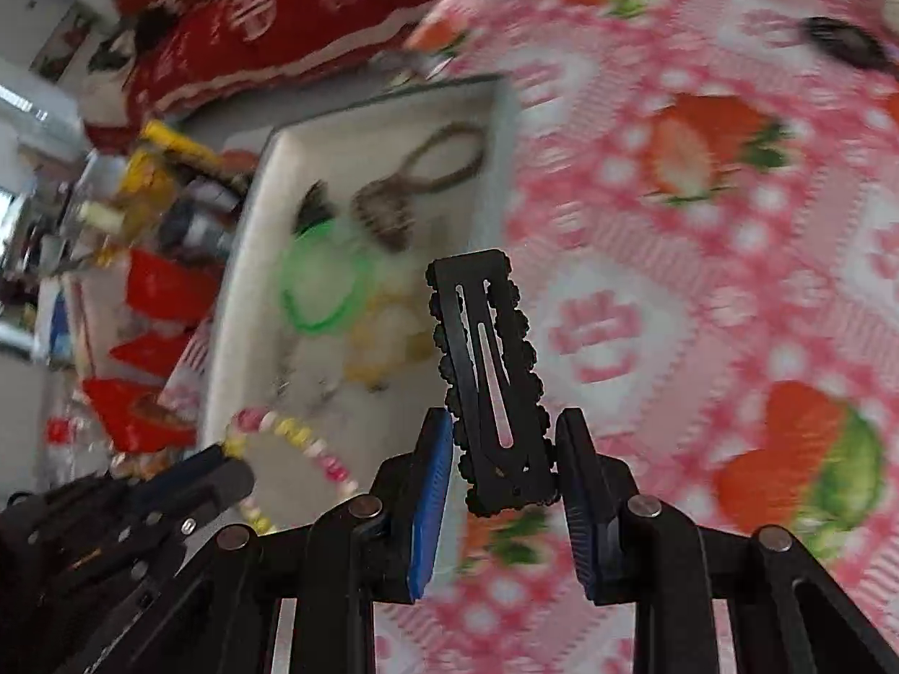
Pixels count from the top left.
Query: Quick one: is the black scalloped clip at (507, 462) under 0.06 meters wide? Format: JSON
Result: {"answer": true}
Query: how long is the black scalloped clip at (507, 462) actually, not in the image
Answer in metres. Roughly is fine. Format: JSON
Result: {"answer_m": 0.08}
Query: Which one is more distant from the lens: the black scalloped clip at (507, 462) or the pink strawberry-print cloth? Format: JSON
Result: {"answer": "pink strawberry-print cloth"}
